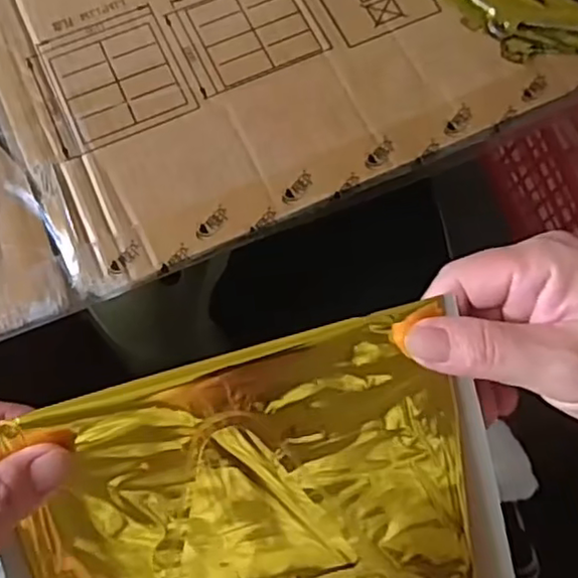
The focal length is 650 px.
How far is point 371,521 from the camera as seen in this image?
27.8 centimetres

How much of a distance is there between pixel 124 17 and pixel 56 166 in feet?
0.349

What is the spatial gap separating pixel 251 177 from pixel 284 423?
0.503 feet

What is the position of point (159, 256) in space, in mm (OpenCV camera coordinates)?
(-70, -18, 345)

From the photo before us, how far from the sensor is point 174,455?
25.4cm

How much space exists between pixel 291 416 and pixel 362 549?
2.46 inches

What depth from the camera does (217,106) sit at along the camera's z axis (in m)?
0.368

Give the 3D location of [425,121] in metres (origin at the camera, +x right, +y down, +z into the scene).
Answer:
(0.077, -0.099, 0.380)

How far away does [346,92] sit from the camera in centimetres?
37.6

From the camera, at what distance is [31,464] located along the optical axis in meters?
0.234

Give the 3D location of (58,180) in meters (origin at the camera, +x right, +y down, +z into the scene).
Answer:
(-0.130, -0.061, 0.349)

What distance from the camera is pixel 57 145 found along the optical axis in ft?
1.158

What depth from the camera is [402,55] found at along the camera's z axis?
0.387 metres

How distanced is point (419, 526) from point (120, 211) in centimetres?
20.7

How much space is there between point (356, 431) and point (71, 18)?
29.0cm

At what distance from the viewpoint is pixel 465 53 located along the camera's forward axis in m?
0.391

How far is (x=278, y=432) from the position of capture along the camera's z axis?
0.257 m
